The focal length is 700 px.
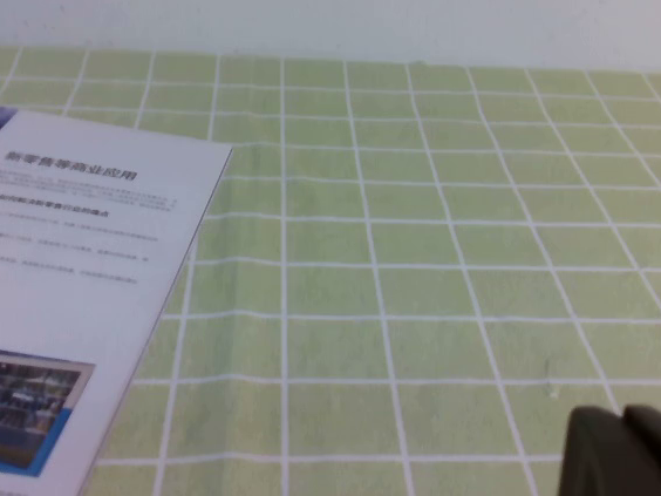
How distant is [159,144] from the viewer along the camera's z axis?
1.470 feet

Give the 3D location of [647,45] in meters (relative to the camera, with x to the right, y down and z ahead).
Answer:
(0.253, -0.162, 0.572)

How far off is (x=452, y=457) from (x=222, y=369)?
10.6 cm

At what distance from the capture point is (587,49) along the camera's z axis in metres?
0.571

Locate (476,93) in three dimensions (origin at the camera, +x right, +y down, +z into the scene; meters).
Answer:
(0.110, -0.116, 0.536)

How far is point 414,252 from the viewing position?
0.385m

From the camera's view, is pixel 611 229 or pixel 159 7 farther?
pixel 159 7

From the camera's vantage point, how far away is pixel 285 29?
1.795ft

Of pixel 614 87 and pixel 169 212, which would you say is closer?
pixel 169 212

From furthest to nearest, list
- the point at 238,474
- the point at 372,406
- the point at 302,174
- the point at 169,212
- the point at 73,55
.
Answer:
the point at 73,55
the point at 302,174
the point at 169,212
the point at 372,406
the point at 238,474

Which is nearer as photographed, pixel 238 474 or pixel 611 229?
pixel 238 474

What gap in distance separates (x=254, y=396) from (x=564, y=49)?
0.411 metres

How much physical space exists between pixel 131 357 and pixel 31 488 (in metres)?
0.070

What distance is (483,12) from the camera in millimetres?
545

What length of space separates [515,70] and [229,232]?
0.304 metres

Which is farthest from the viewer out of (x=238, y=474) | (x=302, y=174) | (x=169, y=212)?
(x=302, y=174)

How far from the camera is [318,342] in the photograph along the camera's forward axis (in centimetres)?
32.8

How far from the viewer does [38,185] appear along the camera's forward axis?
0.402 meters

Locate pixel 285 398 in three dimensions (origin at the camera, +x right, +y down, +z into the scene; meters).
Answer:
(-0.019, 0.065, 0.302)

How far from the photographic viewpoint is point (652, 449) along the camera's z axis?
0.092 m

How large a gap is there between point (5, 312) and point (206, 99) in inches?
8.95

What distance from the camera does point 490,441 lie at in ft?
0.963

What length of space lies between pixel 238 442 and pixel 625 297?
21.7 centimetres
